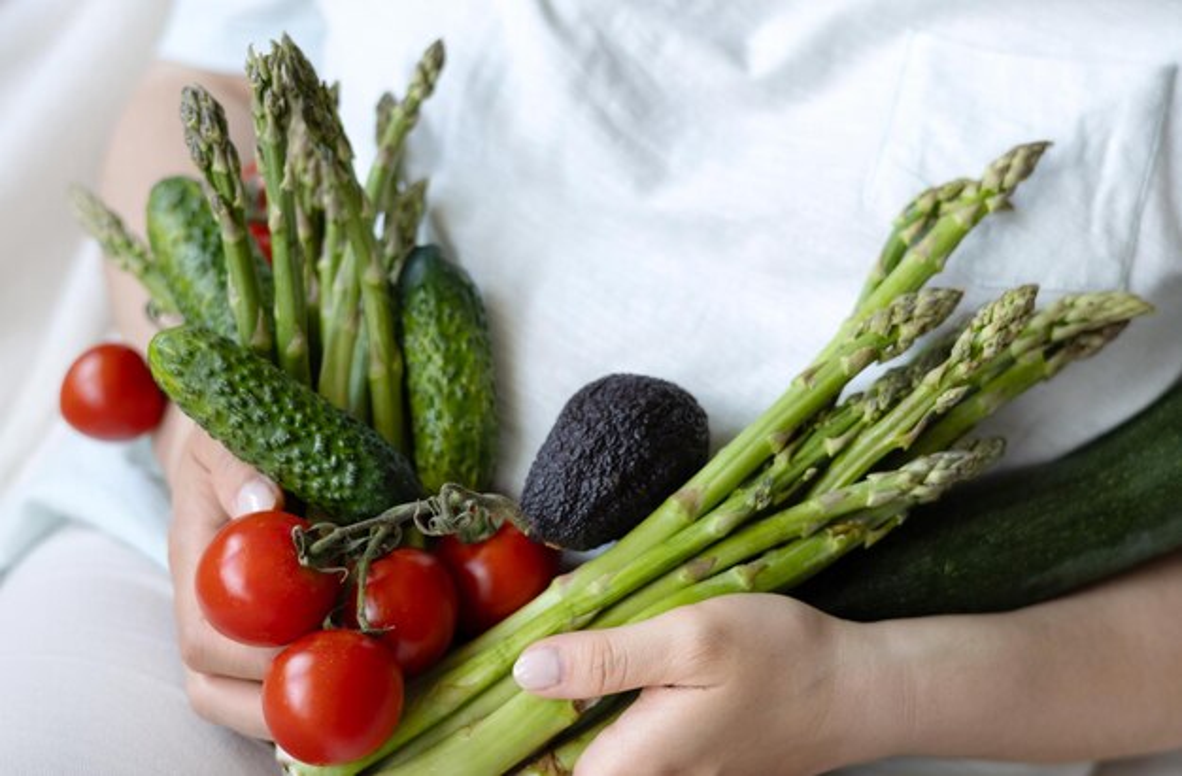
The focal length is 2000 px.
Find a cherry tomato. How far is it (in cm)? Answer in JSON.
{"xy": [261, 582], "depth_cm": 57.7}
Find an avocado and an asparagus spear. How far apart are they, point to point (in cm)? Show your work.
Avocado: at (612, 459), depth ≈ 59.7 cm
Asparagus spear: at (739, 452), depth ≈ 60.1 cm
Offset across the image ≈ 3.8 cm
Depth offset = 60.1 - 59.7 = 0.4 cm
Straight-line distance = sqrt(offset across the image^2 + depth offset^2) = sqrt(3.8^2 + 0.4^2) = 3.8 cm
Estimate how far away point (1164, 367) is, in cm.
65.4
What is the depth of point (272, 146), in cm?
61.2
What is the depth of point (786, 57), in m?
0.66
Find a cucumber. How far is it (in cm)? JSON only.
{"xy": [280, 425], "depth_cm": 59.5}
